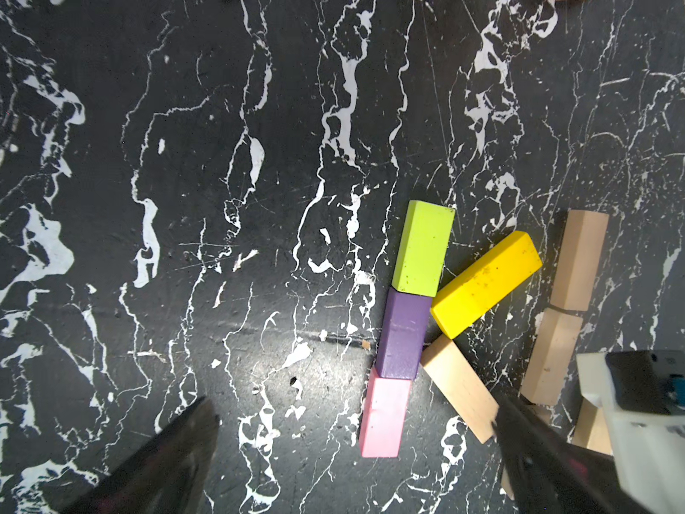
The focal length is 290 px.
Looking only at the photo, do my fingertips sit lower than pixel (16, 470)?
No.
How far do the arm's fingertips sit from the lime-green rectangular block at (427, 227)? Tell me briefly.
My estimate: 5.2 inches.
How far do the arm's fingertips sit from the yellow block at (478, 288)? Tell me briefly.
My estimate: 5.9 inches.
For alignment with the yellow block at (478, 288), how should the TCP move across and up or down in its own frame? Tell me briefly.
It's 3.5 inches to the right and 1.2 inches down.
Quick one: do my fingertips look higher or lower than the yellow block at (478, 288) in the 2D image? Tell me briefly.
In the 2D image, the fingertips appear lower than the yellow block at (478, 288).
